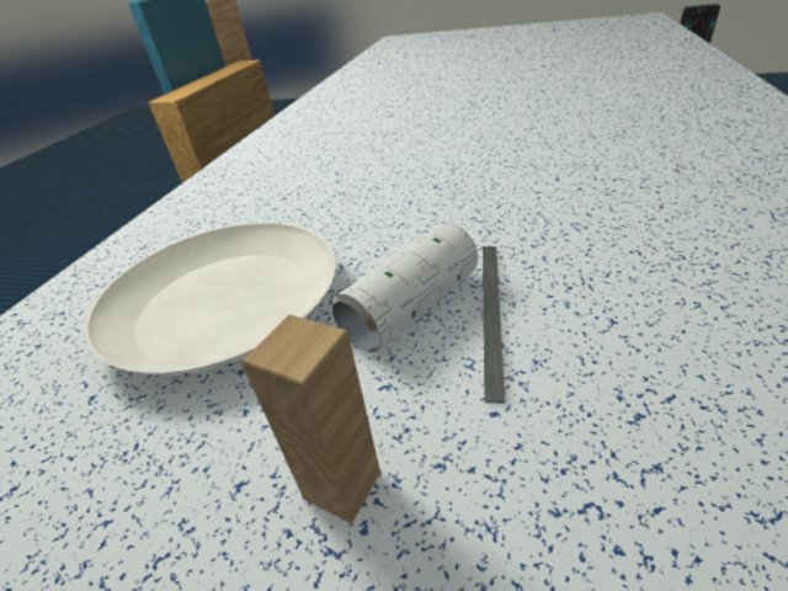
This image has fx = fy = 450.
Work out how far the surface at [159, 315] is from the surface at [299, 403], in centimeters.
29 centimeters
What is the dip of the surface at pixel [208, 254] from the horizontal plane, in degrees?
36°
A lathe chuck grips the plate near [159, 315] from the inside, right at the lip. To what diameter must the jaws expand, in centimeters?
21 centimeters
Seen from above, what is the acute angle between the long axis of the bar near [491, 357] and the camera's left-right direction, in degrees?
82°
